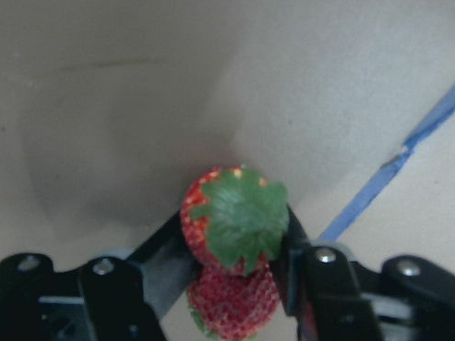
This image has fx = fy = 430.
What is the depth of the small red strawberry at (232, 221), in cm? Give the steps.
Actual size ≈ 3.1 cm
Endpoints: (217, 269), (250, 169)
Size in pixels = √((250 - 217)² + (269 - 169)²) = 105 px
Distance = focal length · actual size / size in pixels = 430 · 3.1 / 105 = 12.7 cm
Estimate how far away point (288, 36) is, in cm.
11.1
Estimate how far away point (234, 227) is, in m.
0.12
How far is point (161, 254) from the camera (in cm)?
11.5
